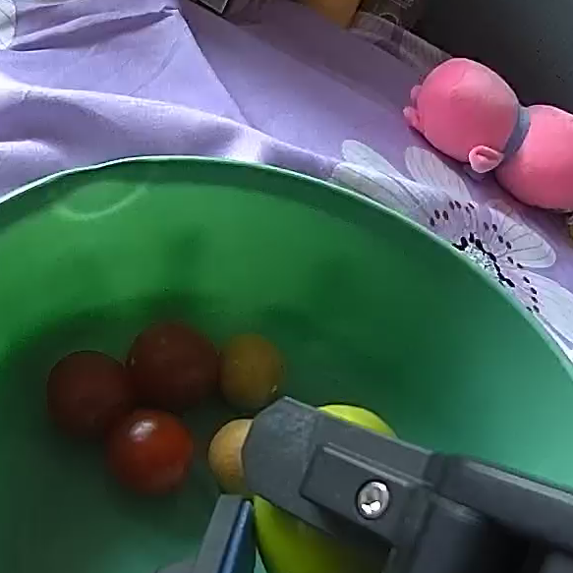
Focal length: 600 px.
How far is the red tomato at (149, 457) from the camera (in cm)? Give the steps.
Physical span ≈ 2.6 cm
Endpoints: (149, 410), (149, 493)
Span in the image = 493 - 410 = 83 px
Depth = focal length × physical span / span in the image = 600 × 2.6 / 83 = 18.8 cm
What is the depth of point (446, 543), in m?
0.068
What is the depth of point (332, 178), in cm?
32.1
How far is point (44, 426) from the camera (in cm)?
17.5
